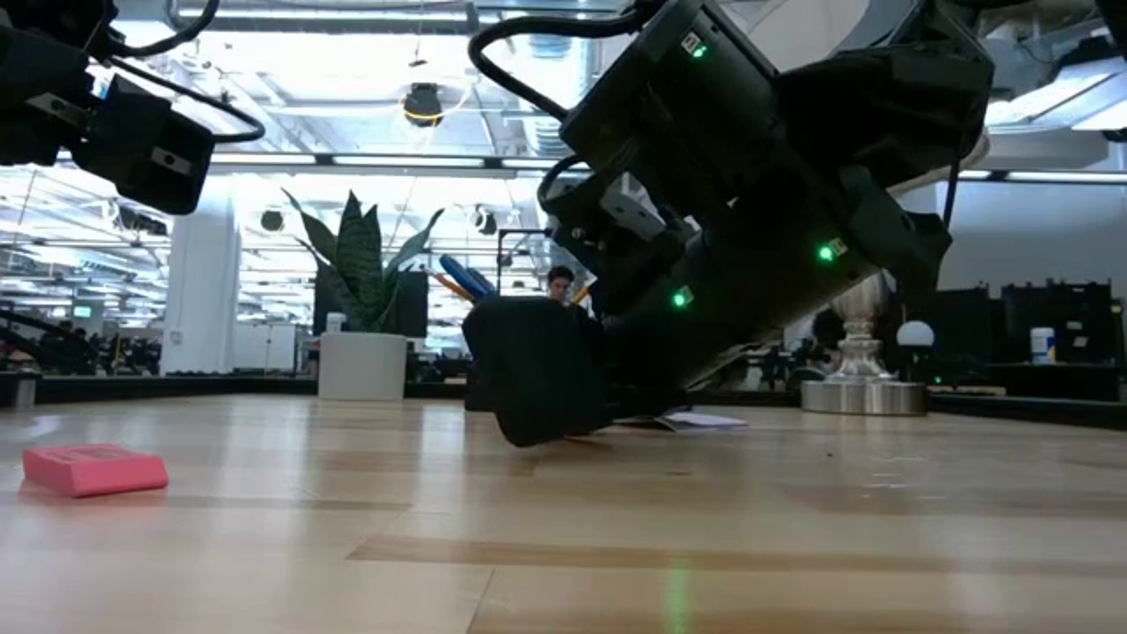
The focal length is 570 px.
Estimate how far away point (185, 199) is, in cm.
37.5
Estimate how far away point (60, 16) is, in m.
0.32
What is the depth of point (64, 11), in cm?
32.1
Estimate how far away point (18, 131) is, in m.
0.31
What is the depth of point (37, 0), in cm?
31.1
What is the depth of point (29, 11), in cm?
31.0
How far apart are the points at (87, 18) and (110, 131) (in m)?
0.08
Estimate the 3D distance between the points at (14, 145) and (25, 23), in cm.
6.7
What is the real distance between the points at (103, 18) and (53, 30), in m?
0.03
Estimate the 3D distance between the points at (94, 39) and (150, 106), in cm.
10.0
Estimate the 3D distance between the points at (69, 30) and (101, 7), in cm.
2.2
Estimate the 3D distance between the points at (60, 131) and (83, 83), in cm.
3.7
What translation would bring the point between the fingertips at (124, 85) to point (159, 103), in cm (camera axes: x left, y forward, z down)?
-0.6, 1.5, 0.3
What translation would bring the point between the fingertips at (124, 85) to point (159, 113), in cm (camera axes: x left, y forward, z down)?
-0.6, 1.5, 0.8
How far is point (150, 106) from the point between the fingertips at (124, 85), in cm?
1.8
